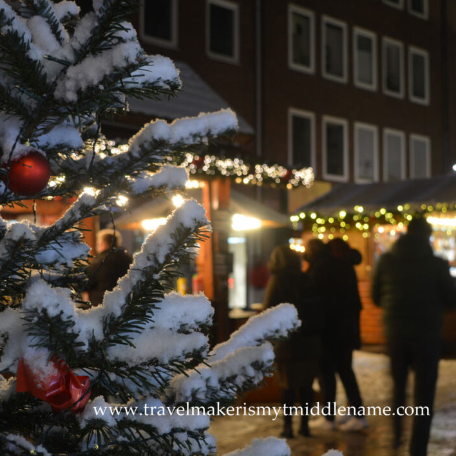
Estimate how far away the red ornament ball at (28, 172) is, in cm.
136.7
